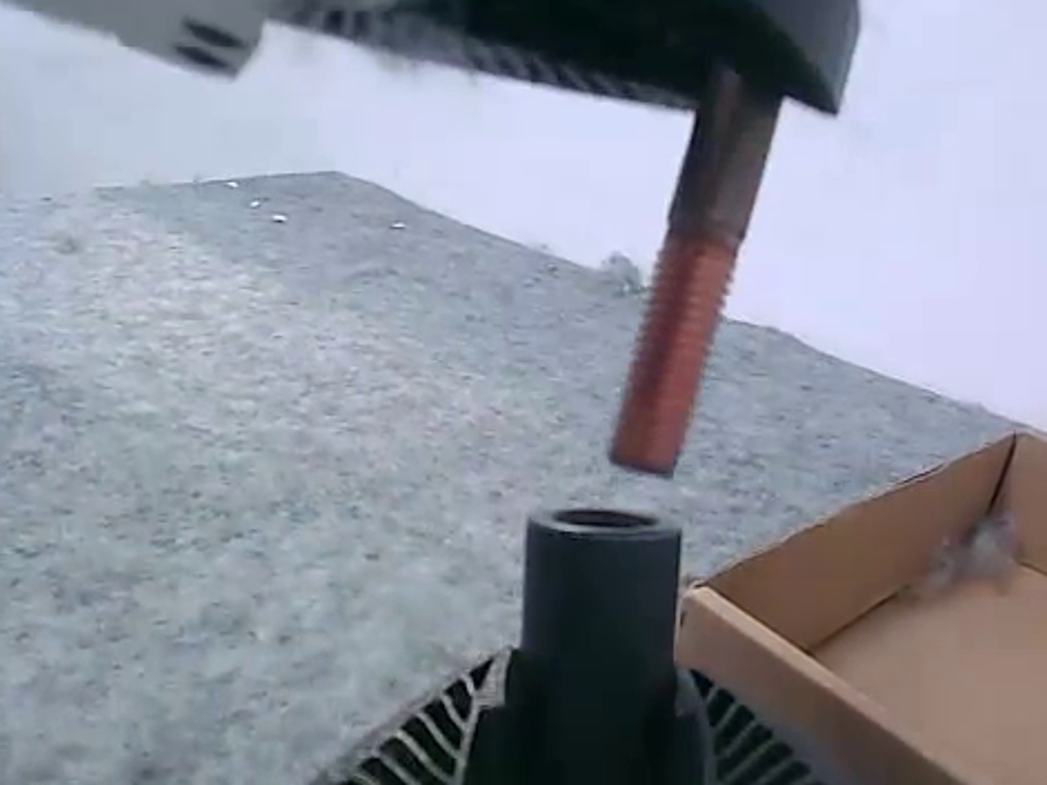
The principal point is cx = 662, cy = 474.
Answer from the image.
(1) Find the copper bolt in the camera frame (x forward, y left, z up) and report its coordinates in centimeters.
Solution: (9.3, -0.7, 3.2)
